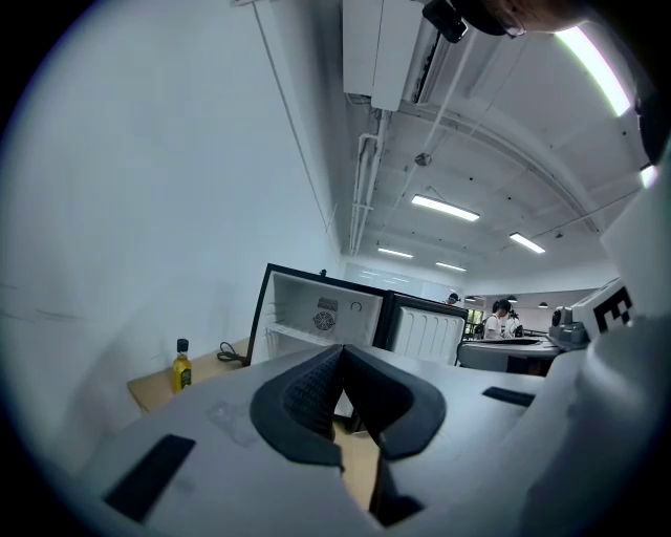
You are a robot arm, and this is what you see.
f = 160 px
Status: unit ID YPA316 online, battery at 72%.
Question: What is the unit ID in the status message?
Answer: YPA316

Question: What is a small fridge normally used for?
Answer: Keeping food and drinks cold

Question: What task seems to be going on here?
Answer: The gripper seems to be about to move the bottle into or out of the open mini fridge.

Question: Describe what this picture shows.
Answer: A wrist-mounted camera looks past dark gripper fingers at an open mini fridge and a yellow bottle beside a white wall, with people and ceiling lights in the background.

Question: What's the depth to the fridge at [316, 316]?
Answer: 0.64 metres

